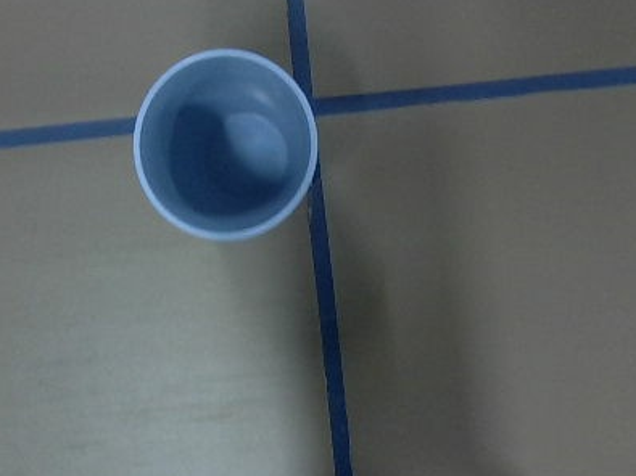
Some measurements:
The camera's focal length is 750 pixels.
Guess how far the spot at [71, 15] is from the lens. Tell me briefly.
Roughly 16.5 in.
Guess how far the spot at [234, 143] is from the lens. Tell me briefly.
Roughly 16.8 in.
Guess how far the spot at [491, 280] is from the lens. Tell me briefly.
Roughly 17.0 in.
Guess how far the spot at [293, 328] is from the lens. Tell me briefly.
Roughly 17.0 in.
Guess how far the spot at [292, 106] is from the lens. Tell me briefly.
Roughly 14.5 in.
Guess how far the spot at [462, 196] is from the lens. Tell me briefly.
Roughly 16.9 in.
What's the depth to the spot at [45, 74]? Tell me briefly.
16.6 in from the camera.
